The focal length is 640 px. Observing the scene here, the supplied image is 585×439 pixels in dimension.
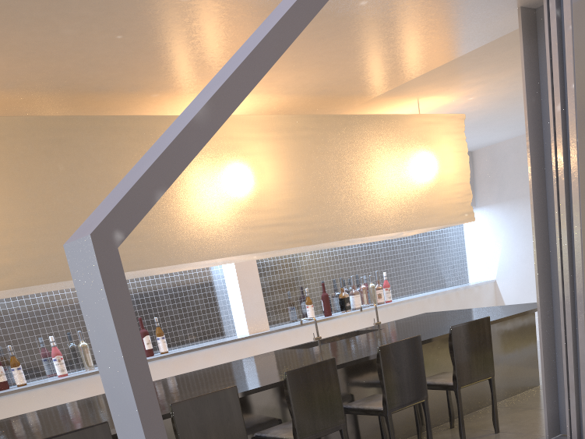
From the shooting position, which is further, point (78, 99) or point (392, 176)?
point (392, 176)

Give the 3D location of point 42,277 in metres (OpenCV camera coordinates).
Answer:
(-0.69, 0.16, 1.90)

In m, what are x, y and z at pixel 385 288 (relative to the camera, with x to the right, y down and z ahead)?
(0.56, 0.38, 4.05)

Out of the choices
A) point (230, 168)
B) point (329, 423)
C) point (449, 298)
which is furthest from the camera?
point (449, 298)

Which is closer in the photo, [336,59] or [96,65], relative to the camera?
[96,65]

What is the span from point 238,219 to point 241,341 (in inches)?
45.0

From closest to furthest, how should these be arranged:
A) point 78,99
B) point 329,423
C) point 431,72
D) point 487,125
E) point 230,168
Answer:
point 329,423
point 78,99
point 230,168
point 431,72
point 487,125

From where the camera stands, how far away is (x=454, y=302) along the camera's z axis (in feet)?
13.9

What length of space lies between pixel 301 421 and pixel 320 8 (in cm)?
154

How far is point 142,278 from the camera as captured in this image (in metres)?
3.29

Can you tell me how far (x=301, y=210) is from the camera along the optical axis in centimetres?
246

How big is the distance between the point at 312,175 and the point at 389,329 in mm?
762

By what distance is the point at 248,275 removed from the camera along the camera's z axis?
11.4ft

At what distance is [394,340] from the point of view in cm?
240

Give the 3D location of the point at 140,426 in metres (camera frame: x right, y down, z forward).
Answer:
(-0.05, 0.07, 0.22)

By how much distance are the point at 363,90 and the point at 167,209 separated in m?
0.88

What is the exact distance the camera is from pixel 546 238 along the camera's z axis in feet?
6.79

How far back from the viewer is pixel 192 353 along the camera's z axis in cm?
313

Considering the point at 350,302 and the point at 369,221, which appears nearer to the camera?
the point at 369,221

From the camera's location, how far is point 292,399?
5.68ft

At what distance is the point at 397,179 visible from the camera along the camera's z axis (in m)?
2.75

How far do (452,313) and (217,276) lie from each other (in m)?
1.23

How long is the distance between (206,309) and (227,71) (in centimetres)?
323
